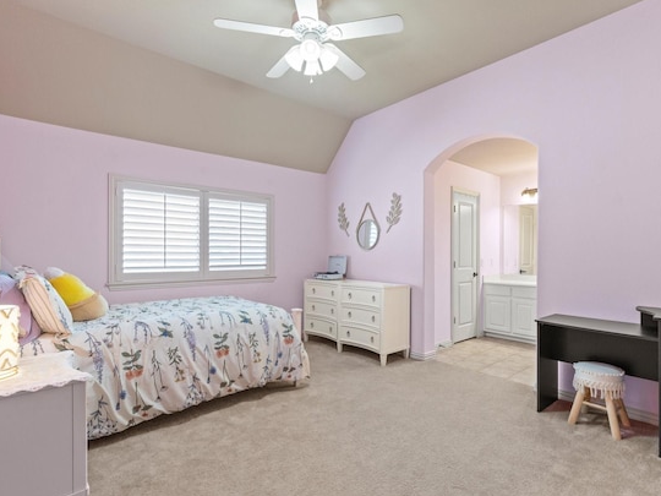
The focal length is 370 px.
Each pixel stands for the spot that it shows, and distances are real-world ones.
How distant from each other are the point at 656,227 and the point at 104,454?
4003 millimetres

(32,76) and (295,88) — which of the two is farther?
(295,88)

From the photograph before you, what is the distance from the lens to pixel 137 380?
103 inches

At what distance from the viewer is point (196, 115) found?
412 centimetres

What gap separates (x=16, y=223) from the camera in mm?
3414

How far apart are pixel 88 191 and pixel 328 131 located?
2.90 metres

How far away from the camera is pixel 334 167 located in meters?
5.53

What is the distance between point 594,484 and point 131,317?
3.16 metres

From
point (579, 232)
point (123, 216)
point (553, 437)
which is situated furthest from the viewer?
point (123, 216)

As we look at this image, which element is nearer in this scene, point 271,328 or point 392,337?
point 271,328

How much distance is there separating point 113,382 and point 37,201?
6.74ft

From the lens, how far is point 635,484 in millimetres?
1913

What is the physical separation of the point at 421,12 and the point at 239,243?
127 inches

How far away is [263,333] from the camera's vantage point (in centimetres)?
321

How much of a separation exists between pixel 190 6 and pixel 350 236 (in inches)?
126

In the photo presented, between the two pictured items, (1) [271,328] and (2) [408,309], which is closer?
(1) [271,328]

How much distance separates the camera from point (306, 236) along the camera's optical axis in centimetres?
544

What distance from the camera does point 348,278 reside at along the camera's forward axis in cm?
520

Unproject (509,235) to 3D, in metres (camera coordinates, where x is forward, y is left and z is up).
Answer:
(5.99, -2.95, 0.20)

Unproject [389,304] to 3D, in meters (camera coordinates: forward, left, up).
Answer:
(4.10, -0.67, -0.63)

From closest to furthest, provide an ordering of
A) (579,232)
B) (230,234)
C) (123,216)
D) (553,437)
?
(553,437) → (579,232) → (123,216) → (230,234)

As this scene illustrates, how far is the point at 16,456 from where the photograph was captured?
161 cm

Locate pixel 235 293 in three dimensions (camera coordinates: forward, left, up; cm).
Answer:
(478, 120, -58)
